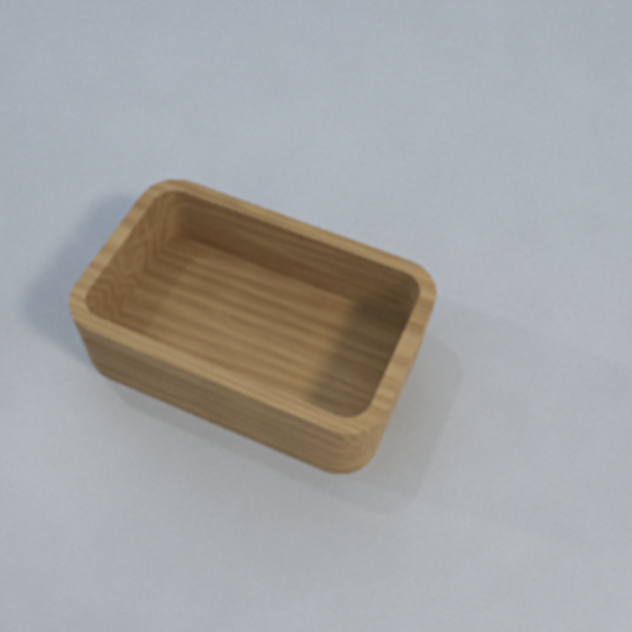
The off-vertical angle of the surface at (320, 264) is 0°.
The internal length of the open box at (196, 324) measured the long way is 0.108 m.
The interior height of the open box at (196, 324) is 0.029 m.
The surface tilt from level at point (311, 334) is 0°.
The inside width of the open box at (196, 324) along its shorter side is 0.064 m.
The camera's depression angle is 56°.
